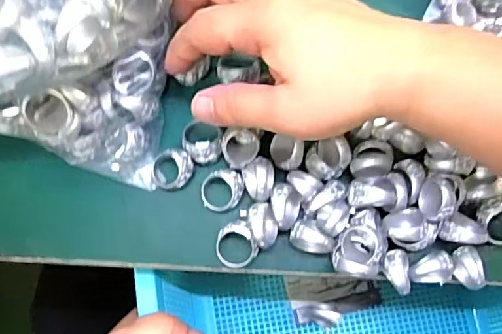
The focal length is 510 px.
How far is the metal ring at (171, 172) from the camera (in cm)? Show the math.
Edges: (173, 149), (173, 191)
True size ≈ 2.4 cm
Apparent size = 191 − 149 = 42 px
Distance = focal length × true size / apparent size = 510 × 2.4 / 42 = 29.1 cm
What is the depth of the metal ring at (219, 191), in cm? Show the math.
Edges: (222, 169), (222, 213)
True size ≈ 2.5 cm
Apparent size = 213 − 169 = 44 px
Distance = focal length × true size / apparent size = 510 × 2.5 / 44 = 29.0 cm
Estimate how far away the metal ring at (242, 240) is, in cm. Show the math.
Edges: (237, 221), (237, 270)
True size ≈ 2.8 cm
Apparent size = 270 − 221 = 49 px
Distance = focal length × true size / apparent size = 510 × 2.8 / 49 = 29.1 cm
